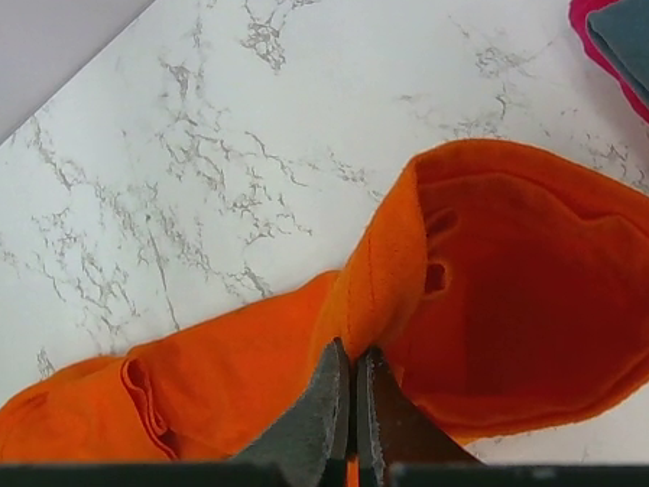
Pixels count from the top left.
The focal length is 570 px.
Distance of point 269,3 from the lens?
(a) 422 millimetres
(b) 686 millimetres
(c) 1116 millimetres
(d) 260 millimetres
a

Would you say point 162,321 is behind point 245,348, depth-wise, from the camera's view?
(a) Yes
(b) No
a

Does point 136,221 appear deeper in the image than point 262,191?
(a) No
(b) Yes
b

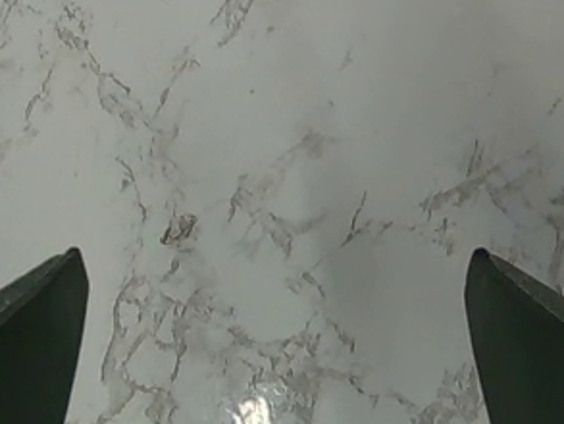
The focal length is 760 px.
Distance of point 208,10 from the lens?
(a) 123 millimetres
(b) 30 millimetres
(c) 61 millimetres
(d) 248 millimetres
d

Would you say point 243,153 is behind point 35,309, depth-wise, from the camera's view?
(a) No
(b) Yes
b

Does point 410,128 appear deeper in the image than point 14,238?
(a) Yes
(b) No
b

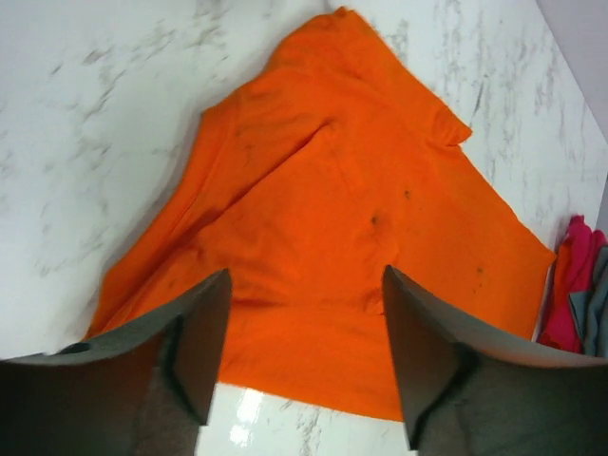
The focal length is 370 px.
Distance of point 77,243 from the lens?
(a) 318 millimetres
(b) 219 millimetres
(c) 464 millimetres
b

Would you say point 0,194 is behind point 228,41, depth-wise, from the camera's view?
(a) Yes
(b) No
b

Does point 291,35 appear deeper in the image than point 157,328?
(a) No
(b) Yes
b

